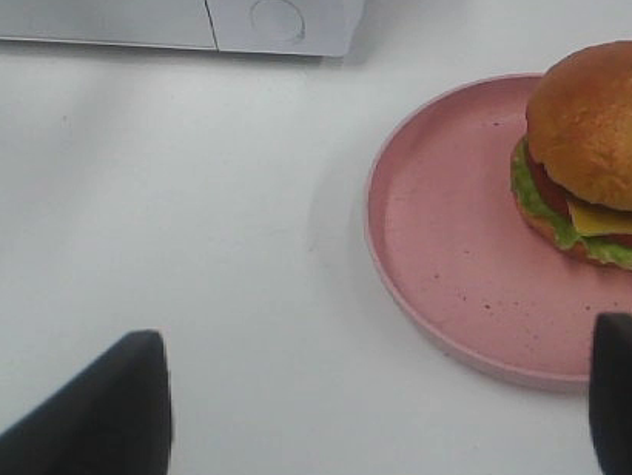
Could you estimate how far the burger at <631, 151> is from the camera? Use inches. 13.9
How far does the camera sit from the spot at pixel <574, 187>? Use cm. 37.5
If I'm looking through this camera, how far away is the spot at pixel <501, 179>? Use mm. 461
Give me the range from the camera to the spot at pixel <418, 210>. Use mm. 452
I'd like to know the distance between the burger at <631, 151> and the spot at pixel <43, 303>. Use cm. 31.8
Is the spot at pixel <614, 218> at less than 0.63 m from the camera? yes
